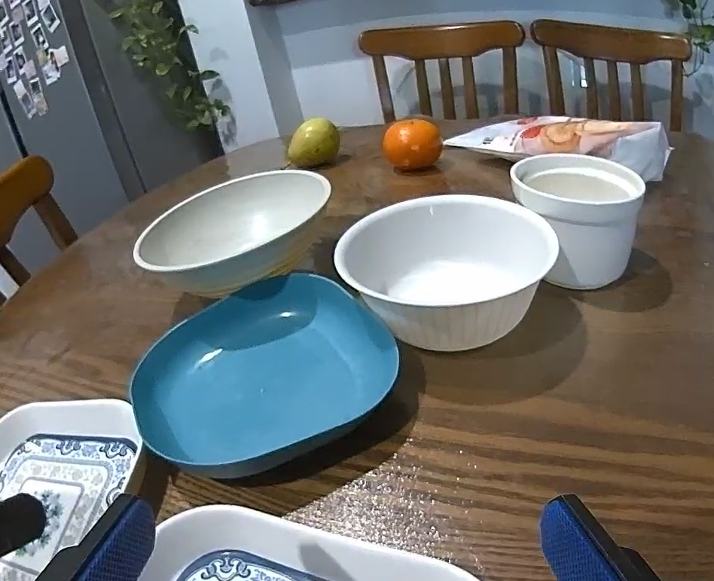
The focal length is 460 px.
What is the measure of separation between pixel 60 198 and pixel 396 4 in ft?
3.898

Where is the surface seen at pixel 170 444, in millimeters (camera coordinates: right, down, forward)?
(-88, 71, 198)

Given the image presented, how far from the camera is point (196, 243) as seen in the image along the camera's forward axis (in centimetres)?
34.2

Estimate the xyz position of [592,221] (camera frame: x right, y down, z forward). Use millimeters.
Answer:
(124, -40, 222)

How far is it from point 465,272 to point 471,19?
1.227 metres

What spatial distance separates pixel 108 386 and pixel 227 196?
17.4 centimetres

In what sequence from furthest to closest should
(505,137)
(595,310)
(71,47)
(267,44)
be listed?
(267,44) → (71,47) → (505,137) → (595,310)

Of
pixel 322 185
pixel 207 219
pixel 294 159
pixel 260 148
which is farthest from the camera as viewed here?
pixel 260 148

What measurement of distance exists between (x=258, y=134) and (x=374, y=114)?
0.380m

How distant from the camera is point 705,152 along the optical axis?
0.443m

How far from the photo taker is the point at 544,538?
98mm

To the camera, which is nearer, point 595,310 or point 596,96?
point 595,310

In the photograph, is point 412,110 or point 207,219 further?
point 412,110

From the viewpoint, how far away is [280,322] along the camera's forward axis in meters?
0.269

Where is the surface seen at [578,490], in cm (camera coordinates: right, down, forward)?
(8.7, 7.5, 15.4)

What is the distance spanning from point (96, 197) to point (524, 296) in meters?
1.353

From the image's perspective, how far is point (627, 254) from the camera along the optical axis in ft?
0.807

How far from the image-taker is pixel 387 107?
120.2 centimetres

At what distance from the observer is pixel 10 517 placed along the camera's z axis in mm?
115

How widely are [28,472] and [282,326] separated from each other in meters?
0.180

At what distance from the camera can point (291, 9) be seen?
1308 mm

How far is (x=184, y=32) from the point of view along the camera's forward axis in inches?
49.34

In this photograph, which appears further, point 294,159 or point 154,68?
point 154,68
